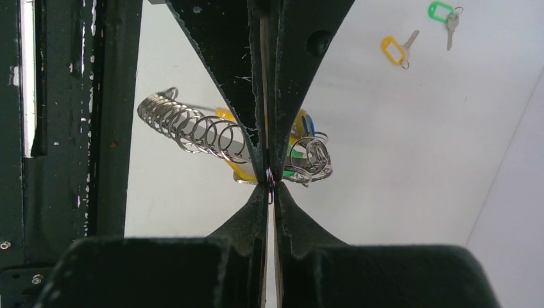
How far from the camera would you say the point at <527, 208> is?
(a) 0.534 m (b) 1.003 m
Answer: a
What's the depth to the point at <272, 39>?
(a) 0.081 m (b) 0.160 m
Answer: a
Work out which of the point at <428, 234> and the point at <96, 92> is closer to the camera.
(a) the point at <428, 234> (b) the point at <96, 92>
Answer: b
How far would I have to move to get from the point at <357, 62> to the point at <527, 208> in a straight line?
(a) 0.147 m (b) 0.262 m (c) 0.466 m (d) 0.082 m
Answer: c
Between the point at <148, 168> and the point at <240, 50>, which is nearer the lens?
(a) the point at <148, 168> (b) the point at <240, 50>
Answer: b
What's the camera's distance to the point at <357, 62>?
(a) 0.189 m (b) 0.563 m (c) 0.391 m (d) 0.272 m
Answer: c
